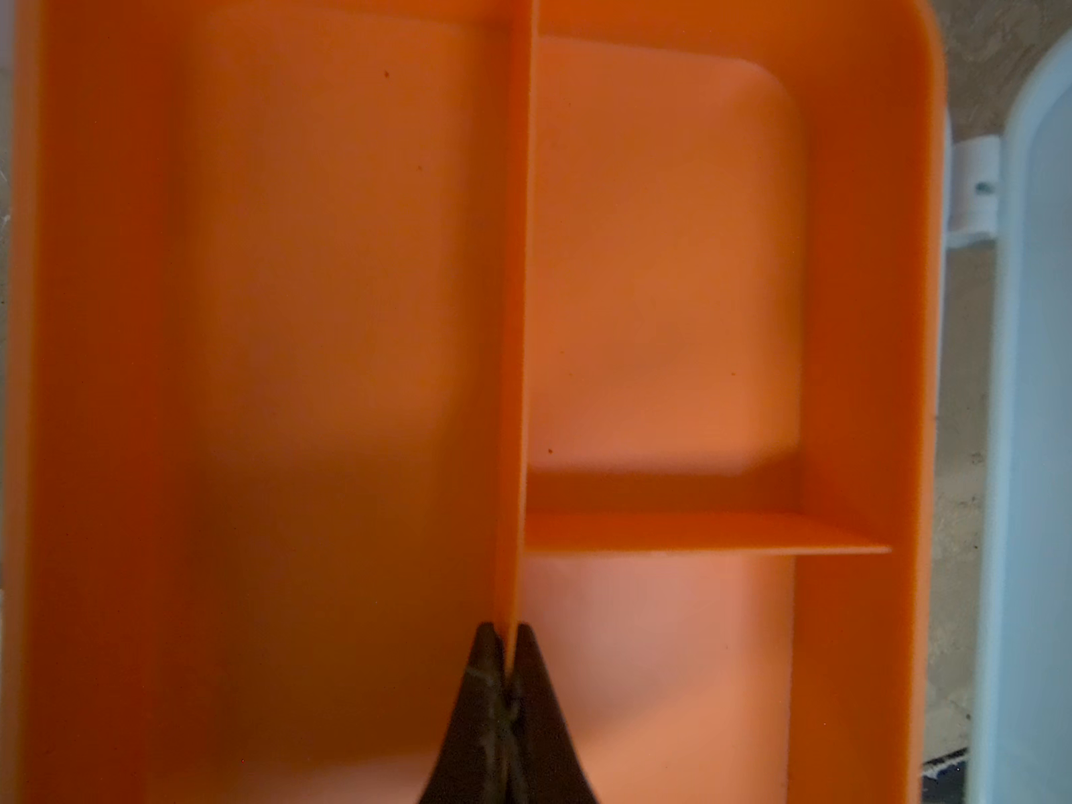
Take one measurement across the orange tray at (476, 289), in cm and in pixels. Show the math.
Real span ≈ 16.8 cm
Edges: (9, 402), (934, 402)
Span in pixels = 934 - 9 = 925 px
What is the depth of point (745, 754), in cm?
12.2
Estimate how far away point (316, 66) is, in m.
0.094
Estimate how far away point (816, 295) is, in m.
0.106
